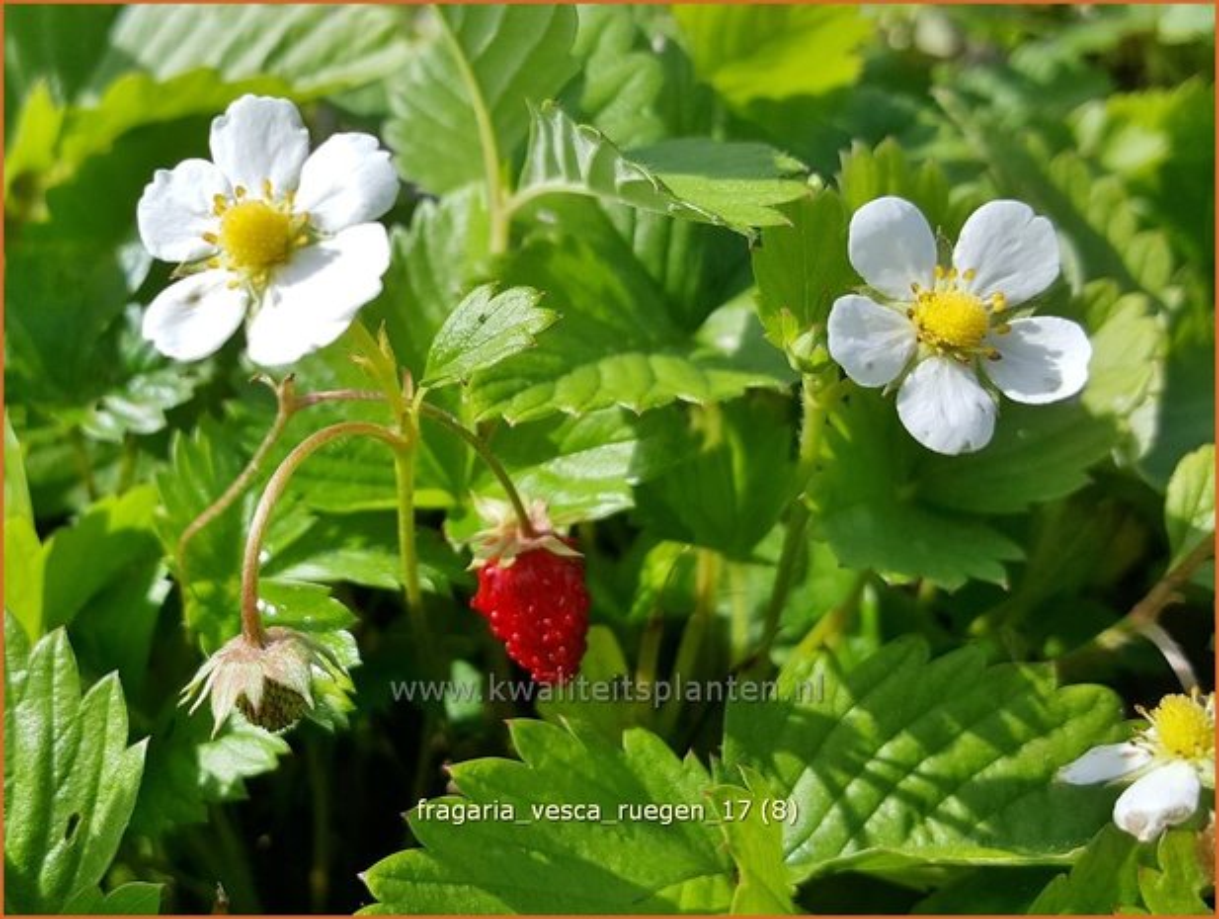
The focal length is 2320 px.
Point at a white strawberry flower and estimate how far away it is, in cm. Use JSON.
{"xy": [267, 236], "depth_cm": 18.2}
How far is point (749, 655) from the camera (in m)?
0.204
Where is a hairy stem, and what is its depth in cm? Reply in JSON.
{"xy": [799, 508], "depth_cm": 19.9}
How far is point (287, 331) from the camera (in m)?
0.176
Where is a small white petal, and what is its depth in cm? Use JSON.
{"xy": [319, 295], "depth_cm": 17.6}
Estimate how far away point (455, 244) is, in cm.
21.7
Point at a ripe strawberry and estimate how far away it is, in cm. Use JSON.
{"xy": [534, 593], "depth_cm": 18.9}
